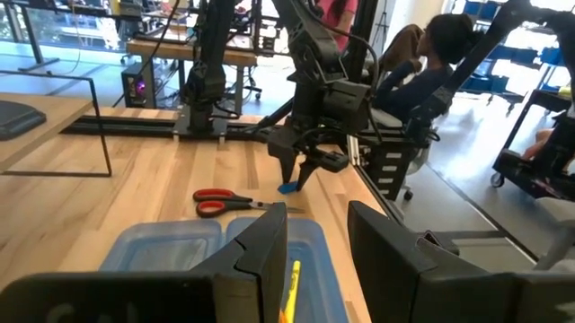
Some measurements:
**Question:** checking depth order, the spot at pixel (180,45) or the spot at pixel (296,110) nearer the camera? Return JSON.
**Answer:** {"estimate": "spot at pixel (296,110)"}

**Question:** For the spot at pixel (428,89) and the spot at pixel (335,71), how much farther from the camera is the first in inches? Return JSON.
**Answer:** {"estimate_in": 36.9}

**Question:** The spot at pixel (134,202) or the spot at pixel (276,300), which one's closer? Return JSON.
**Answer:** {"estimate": "spot at pixel (276,300)"}

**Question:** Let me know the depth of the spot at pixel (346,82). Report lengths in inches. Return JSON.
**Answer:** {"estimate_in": 18.0}

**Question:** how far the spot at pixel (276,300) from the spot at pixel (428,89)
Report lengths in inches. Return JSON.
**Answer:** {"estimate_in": 60.9}

